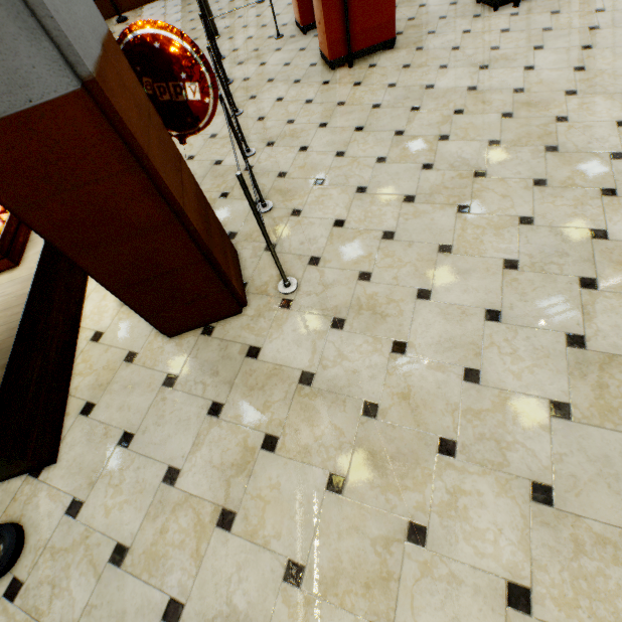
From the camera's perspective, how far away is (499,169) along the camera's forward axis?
2717 millimetres

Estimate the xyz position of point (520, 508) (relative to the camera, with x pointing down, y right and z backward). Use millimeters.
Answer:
(934, 990, -1509)

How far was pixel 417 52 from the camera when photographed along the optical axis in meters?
4.09

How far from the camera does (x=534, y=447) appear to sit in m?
1.63

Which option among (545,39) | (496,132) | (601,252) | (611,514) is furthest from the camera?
(545,39)

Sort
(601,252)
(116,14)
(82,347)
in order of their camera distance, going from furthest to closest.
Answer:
(116,14) > (82,347) > (601,252)

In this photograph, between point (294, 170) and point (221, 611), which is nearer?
point (221, 611)

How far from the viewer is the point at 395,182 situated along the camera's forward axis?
9.49 ft

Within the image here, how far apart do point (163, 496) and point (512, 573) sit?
181 cm

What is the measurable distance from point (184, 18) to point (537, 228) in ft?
28.1

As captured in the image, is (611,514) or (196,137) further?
(196,137)

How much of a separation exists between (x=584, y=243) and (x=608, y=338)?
729 mm

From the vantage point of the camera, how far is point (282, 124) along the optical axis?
12.6 ft

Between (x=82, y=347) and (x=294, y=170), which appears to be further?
(x=294, y=170)

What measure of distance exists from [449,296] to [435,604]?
1.64 metres

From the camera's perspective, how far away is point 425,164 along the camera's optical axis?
2.94 m

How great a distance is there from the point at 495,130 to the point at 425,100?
0.91 meters

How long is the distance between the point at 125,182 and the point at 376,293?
1.63 m

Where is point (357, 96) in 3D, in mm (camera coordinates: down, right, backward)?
(-2527, 550, -3822)

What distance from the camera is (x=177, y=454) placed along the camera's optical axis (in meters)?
1.98

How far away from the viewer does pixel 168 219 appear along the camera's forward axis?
5.50ft

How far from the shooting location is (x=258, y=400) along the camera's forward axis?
6.76 ft

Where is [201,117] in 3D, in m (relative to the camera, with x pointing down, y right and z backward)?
(-1.25, -0.71, -2.10)
